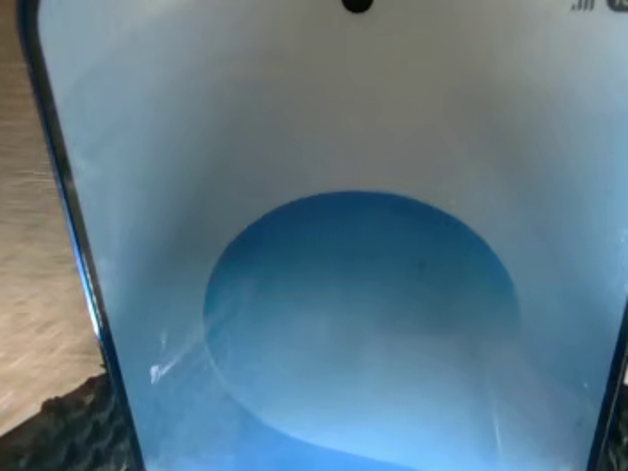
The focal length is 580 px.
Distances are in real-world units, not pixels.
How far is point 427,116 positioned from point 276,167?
19mm

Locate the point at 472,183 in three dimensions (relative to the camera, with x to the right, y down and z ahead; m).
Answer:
(0.019, -0.006, 0.066)

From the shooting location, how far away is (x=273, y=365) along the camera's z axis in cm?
8.4

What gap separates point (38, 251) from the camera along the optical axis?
0.370 ft

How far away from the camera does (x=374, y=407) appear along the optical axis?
86 mm

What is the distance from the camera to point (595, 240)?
68mm

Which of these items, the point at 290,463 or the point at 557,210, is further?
the point at 290,463

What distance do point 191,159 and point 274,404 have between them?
40 millimetres

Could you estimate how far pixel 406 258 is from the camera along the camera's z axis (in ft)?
0.238

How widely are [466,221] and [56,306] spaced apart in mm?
86

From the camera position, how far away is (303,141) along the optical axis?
6.6 centimetres

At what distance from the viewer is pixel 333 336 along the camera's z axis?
0.264ft

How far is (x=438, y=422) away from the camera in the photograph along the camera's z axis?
86 millimetres

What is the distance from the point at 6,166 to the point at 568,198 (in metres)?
0.092

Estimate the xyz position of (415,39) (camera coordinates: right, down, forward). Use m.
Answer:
(0.011, -0.021, 0.060)

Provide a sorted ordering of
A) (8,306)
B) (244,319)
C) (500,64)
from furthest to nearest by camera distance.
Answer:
1. (8,306)
2. (244,319)
3. (500,64)

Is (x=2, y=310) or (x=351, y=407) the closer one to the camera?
(x=351, y=407)

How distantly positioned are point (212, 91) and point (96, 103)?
1.4 centimetres

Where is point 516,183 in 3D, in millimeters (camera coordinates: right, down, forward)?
(24, -6, 65)

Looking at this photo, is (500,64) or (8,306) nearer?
(500,64)

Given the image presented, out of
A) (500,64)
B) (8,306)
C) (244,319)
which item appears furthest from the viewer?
(8,306)

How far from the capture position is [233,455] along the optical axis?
0.310ft

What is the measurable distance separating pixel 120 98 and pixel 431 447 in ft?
0.217
